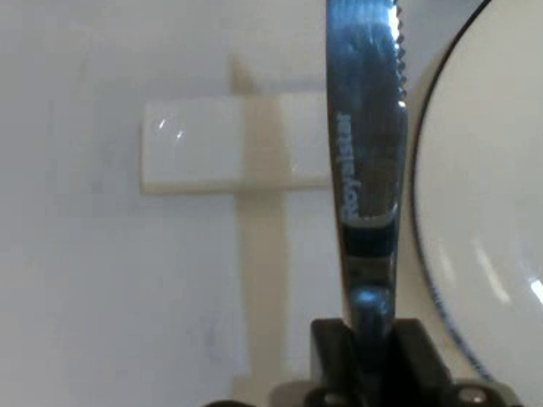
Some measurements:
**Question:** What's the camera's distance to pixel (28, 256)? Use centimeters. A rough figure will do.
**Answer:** 33 centimeters.

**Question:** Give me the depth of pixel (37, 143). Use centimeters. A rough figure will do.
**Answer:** It's 33 centimeters away.

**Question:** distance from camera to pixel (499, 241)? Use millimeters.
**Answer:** Roughly 299 millimeters.

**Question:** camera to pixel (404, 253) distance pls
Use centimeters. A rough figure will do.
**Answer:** Its depth is about 31 centimeters.

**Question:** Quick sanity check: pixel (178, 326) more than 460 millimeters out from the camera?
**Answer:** no

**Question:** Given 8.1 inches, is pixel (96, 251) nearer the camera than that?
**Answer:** no

